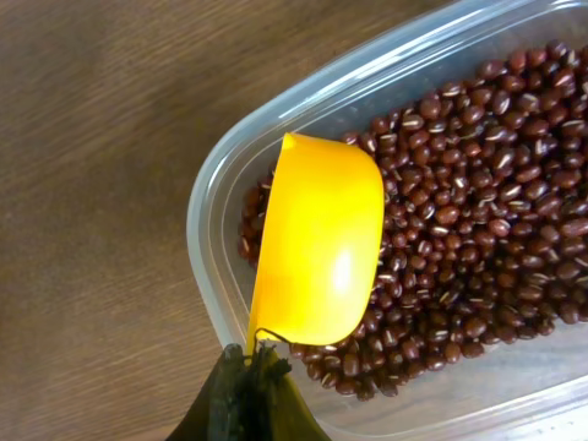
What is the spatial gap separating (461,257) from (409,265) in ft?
0.065

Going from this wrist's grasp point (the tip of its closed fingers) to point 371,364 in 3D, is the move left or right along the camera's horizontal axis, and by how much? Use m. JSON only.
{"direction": "right", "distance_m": 0.037}

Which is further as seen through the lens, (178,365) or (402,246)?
(178,365)

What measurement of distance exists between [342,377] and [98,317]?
13.1cm

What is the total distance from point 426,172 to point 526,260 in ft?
0.150

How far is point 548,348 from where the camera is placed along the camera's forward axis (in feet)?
0.592

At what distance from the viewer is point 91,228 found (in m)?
0.200

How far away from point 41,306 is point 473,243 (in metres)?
0.211

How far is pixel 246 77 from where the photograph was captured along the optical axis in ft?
0.638

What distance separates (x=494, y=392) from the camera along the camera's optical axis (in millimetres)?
182

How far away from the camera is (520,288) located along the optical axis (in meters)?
0.147

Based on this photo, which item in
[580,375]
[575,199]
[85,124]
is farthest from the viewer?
[85,124]

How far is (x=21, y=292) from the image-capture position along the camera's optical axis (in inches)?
7.97

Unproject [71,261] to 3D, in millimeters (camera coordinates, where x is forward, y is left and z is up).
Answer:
(200, 118, -22)

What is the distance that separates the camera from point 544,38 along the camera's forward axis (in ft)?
0.433

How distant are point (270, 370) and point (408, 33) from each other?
9.8 centimetres

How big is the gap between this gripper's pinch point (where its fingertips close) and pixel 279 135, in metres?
0.068

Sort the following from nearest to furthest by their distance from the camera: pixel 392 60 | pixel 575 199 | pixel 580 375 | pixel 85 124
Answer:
pixel 392 60, pixel 575 199, pixel 580 375, pixel 85 124

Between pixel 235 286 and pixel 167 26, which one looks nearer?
pixel 235 286

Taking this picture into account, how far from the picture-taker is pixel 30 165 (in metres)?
0.204

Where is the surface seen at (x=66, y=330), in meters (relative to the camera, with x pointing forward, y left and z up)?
(0.200, 0.121, -0.058)

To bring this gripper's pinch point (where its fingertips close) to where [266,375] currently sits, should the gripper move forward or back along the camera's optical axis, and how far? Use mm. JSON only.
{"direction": "back", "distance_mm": 18}

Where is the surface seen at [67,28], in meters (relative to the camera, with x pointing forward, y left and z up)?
(0.203, 0.123, 0.104)

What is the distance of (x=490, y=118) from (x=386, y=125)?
0.035m

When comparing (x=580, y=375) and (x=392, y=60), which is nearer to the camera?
(x=392, y=60)

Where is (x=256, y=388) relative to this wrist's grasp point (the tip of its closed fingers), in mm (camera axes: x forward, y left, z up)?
(-19, -3, 3)

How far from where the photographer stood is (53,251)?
20.1cm
